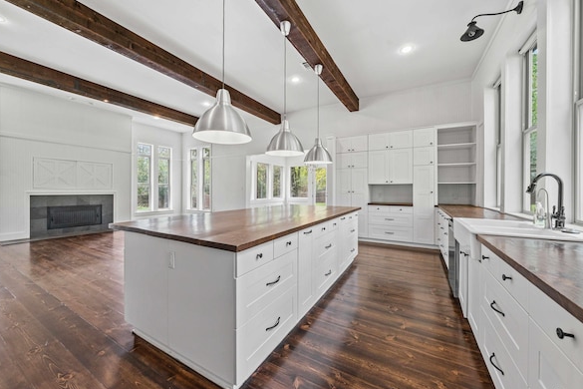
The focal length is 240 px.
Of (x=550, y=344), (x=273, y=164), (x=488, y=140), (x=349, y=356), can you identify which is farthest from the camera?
(x=273, y=164)

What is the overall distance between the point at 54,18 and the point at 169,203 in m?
6.57

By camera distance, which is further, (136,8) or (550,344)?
(136,8)

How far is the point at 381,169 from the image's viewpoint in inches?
203

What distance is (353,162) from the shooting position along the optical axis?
5475 millimetres

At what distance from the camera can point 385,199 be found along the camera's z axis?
556 cm

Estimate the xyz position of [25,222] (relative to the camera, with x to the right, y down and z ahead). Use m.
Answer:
(-5.82, 0.63, 5.23)

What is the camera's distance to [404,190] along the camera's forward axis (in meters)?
5.38

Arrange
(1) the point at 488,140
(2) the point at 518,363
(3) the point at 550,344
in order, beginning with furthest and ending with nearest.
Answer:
(1) the point at 488,140, (2) the point at 518,363, (3) the point at 550,344

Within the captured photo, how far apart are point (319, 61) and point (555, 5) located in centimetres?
229

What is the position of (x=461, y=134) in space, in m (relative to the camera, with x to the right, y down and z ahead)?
(3.32, -1.17, 4.81)

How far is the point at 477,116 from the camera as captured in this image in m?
4.38

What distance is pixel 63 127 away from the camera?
5.68 meters

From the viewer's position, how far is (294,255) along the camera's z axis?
198 centimetres

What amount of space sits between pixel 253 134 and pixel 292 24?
4.84 meters

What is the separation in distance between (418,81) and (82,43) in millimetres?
5656

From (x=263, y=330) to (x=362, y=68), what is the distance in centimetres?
435

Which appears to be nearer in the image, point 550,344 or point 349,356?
point 550,344

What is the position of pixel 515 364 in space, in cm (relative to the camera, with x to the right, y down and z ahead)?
(101, 77, 110)

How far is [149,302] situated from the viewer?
1.77 meters

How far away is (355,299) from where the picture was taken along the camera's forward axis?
262 cm

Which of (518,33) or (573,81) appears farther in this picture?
(518,33)

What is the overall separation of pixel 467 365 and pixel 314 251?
52.8 inches
